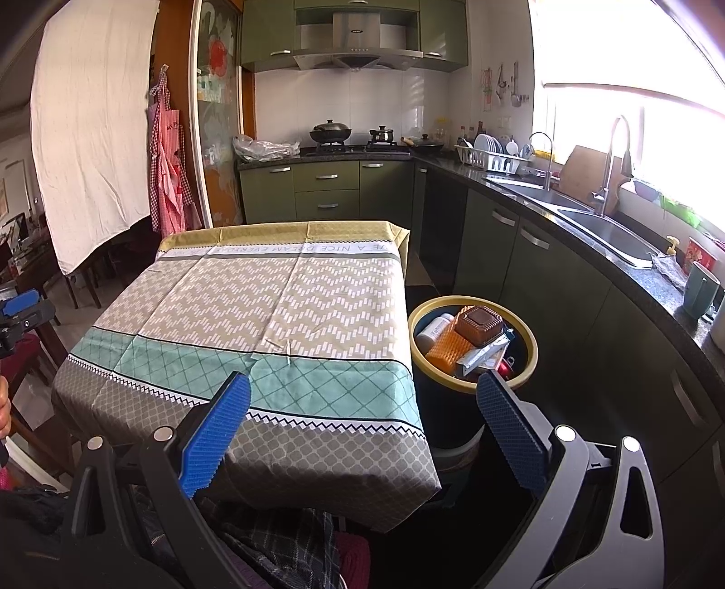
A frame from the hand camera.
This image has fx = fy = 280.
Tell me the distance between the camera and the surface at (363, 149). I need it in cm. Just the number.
185.5
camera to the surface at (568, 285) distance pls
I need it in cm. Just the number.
54.9
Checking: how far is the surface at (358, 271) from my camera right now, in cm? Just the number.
50.8
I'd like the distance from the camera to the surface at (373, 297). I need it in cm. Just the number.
44.0
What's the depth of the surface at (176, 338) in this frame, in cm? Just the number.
35.5
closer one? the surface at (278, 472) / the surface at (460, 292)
surface at (278, 472)
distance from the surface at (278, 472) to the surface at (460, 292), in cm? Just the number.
120.2
